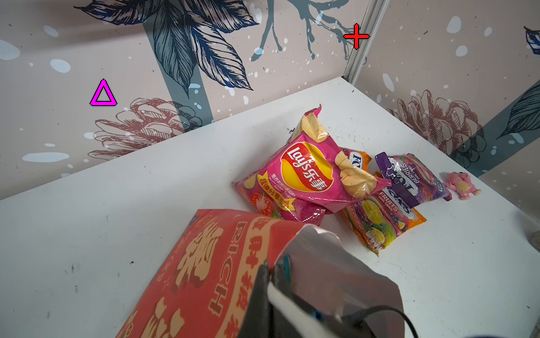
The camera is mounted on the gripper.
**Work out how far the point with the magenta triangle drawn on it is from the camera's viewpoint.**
39.3 cm

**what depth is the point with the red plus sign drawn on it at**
66.3 cm

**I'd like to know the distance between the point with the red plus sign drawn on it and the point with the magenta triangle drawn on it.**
75.4 cm

